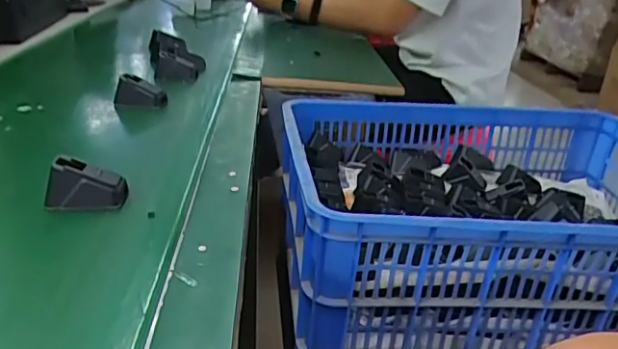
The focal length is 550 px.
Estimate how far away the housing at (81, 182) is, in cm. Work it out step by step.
Edge pixels: (46, 188), (128, 188)
Physical size: about 7.6 cm
Apparent size = 128 - 46 = 82 px
Distance from the camera = focal length * physical size / apparent size = 550 * 7.6 / 82 = 51.0 cm
